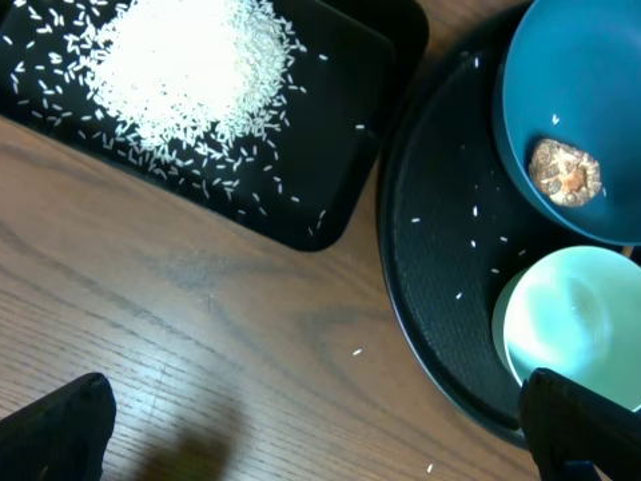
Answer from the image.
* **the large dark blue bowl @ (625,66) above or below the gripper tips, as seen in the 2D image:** above
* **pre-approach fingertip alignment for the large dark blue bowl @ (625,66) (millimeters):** 248 to the right / 47 up
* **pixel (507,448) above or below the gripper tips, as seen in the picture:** below
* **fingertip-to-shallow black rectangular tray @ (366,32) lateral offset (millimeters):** 35 to the right
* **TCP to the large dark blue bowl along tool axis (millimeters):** 303
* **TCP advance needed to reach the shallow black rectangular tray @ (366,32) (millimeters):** 288
